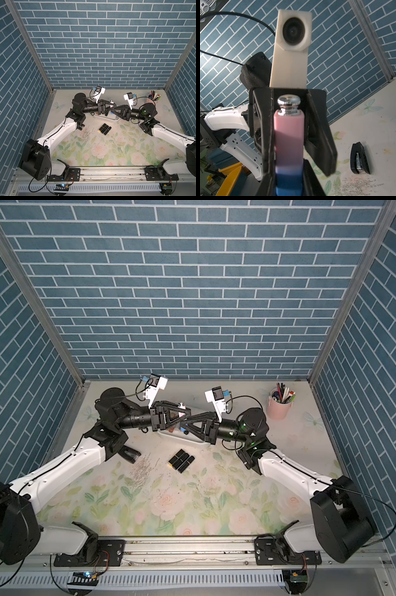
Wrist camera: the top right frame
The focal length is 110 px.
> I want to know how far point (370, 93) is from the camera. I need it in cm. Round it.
74 centimetres
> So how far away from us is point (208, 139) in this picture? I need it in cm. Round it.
34 centimetres
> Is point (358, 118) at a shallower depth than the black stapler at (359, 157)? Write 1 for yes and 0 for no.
0
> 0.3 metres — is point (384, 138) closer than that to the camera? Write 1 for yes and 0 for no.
0
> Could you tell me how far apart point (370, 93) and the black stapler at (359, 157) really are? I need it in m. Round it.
0.47 metres
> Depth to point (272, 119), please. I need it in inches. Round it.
3 inches
